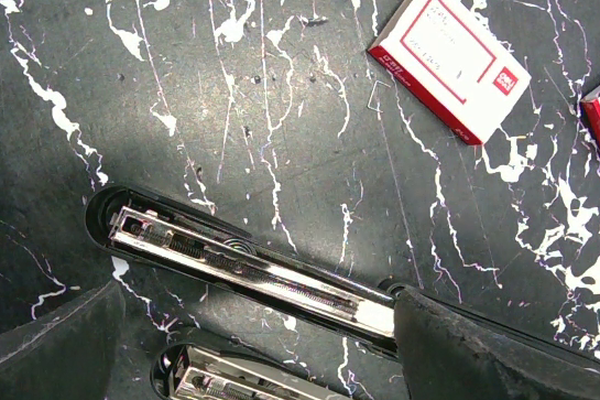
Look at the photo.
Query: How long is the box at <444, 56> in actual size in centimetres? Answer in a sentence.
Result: The physical length of the box at <444, 56> comes to roughly 7.0 centimetres.
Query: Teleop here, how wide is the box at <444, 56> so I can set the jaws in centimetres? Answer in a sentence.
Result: The box at <444, 56> measures 4.2 centimetres across.
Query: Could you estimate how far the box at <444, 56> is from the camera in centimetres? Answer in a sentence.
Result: From the viewpoint of this photo, the box at <444, 56> is 20.7 centimetres away.
